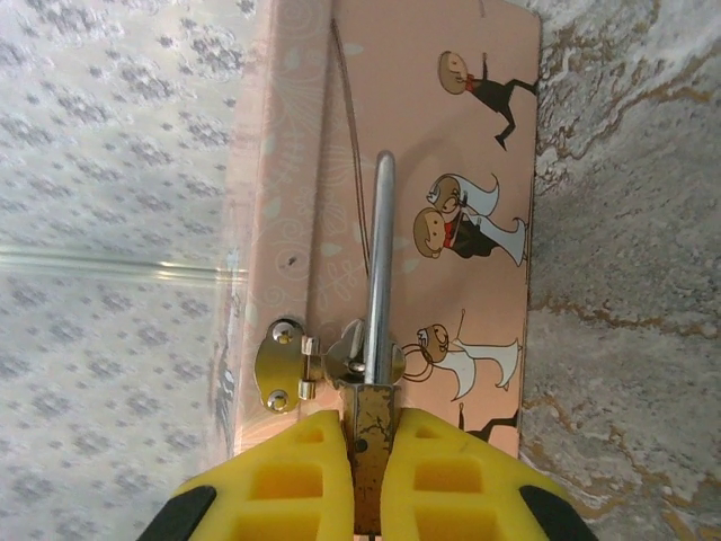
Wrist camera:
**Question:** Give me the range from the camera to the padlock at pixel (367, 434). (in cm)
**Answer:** 8.0 cm.

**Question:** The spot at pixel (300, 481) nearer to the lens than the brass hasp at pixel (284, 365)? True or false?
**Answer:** True.

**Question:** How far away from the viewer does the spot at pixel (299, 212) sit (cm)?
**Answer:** 10.8 cm.

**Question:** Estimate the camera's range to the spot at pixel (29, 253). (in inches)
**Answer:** 28.8 in.

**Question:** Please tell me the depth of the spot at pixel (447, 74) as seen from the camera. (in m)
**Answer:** 0.131 m.

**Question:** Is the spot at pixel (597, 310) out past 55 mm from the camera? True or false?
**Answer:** True.

